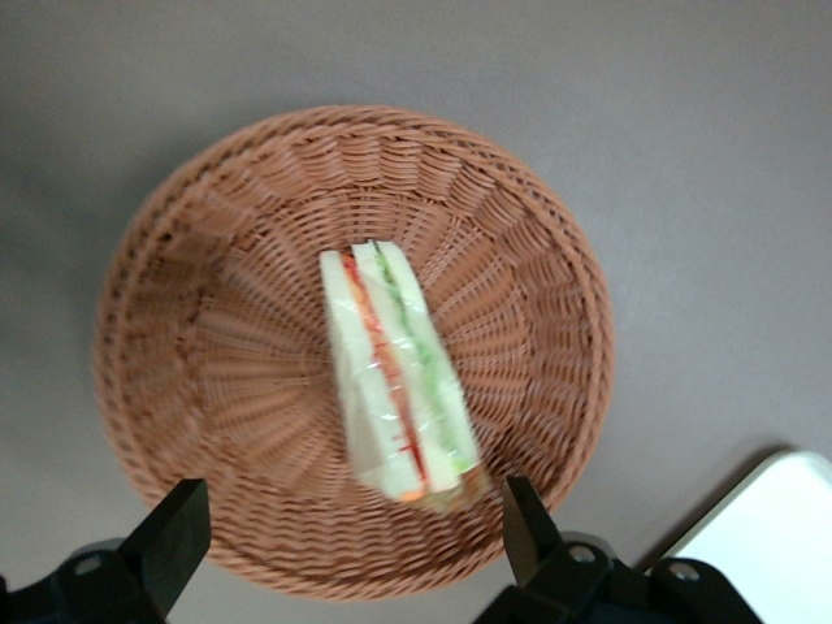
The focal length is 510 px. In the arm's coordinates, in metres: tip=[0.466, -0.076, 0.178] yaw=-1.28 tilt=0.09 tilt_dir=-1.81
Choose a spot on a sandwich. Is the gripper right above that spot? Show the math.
Sandwich: at (394, 375)
Where the gripper would land: (380, 394)
Gap right in the image ≈ 0.007 m
Gap up in the image ≈ 0.007 m
Image right, in the arm's axes = (cos(yaw), sin(yaw)) = (cos(-1.28), sin(-1.28)) = (0.287, -0.958)
Image up, in the arm's axes = (-sin(yaw), cos(yaw)) = (0.958, 0.287)
Move = gap right × image right + gap up × image up = 0.007 × (0.287, -0.958) + 0.007 × (0.958, 0.287) = (0.009, -0.005) m
Target = tip + move = (0.466, -0.076) + (0.009, -0.005) = (0.475, -0.081) m
Distance to move = √(0.009² + (-0.005)²) = 0.010 m
Lined up (within 0.02 m)? 0.010 < 0.02, so yes
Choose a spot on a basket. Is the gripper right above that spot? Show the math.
Basket: at (208, 352)
Where the gripper would land: (380, 394)
Gap right in the image ≈ -0.106 m
Gap up in the image ≈ 0.001 m
Image right, in the arm's axes = (cos(yaw), sin(yaw)) = (cos(-1.28), sin(-1.28)) = (0.287, -0.958)
Image up, in the arm's axes = (-sin(yaw), cos(yaw)) = (0.958, 0.287)
Move = gap right × image right + gap up × image up = -0.106 × (0.287, -0.958) + 0.001 × (0.958, 0.287) = (-0.029, 0.102) m
Target = tip + move = (0.466, -0.076) + (-0.029, 0.102) = (0.437, 0.026) m
Distance to move = √((-0.029)² + 0.102²) = 0.106 m
Lined up (within 0.02 m)? 0.106 ≥ 0.02, so no
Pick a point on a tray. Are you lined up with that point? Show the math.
Tray: at (768, 541)
Where the gripper would land: (380, 394)
Gap right in the image ≈ 0.306 m
Gap up in the image ≈ -0.175 m
Image right, in the arm's axes = (cos(yaw), sin(yaw)) = (cos(-1.28), sin(-1.28)) = (0.287, -0.958)
Image up, in the arm's axes = (-sin(yaw), cos(yaw)) = (0.958, 0.287)
Move = gap right × image right + gap up × image up = 0.306 × (0.287, -0.958) + (-0.175) × (0.958, 0.287) = (-0.080, -0.343) m
Target = tip + move = (0.466, -0.076) + (-0.080, -0.343) = (0.386, -0.419) m
Distance to move = √((-0.080)² + (-0.343)²) = 0.352 m
Lined up (within 0.02 m)? 0.352 ≥ 0.02, so no
